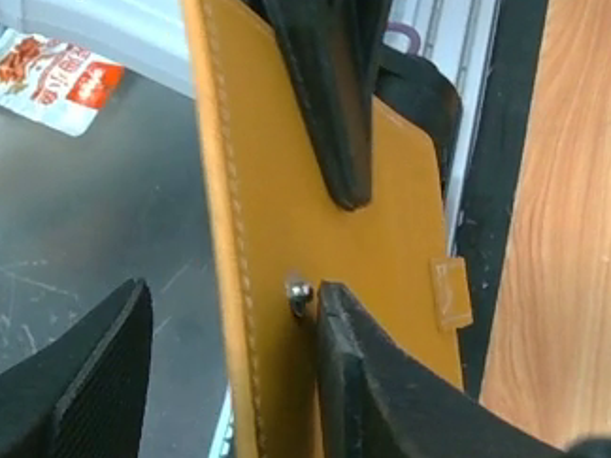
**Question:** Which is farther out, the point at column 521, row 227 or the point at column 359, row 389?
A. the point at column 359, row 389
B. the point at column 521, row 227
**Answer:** B

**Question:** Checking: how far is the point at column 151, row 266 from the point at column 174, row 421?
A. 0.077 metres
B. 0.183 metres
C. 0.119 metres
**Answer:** C

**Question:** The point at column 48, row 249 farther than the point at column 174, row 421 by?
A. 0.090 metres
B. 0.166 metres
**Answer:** A

